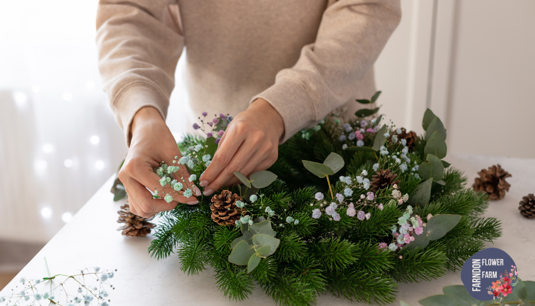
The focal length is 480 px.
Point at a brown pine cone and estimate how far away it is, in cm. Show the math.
Position in the image: (134, 223)
Edge pixels: (117, 212), (150, 232)
Span in pixels = sqrt((150 - 117)**2 + (232 - 212)**2) = 39 px
Physical span ~ 5.5 cm
Depth = focal length * physical span / span in pixels = 480 * 5.5 / 39 = 67.7 cm
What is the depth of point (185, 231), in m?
0.601
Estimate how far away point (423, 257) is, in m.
0.552
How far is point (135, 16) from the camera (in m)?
0.837
